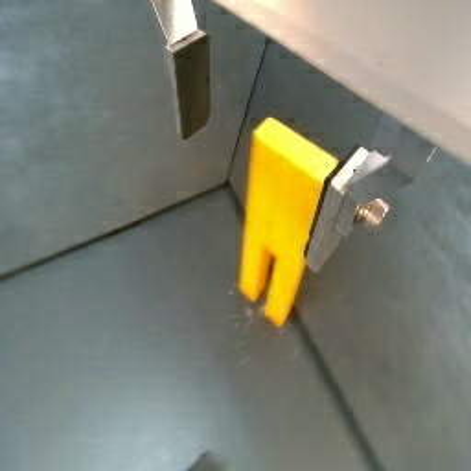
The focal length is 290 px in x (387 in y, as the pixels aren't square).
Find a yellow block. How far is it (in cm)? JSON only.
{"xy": [287, 173], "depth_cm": 18.6}
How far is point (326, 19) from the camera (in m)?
0.069
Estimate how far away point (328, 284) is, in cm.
27.0
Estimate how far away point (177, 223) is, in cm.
34.5
